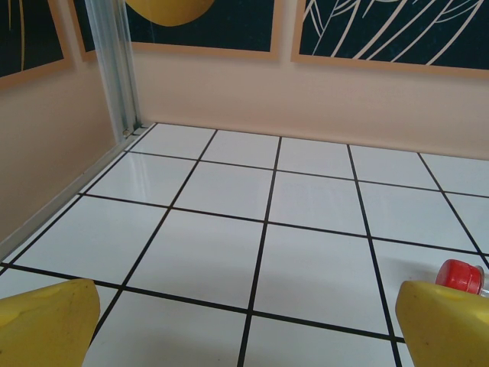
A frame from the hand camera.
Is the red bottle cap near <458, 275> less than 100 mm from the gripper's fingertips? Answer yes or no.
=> No
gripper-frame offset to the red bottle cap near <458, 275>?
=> 142 mm to the right, 70 mm down, 84 mm forward
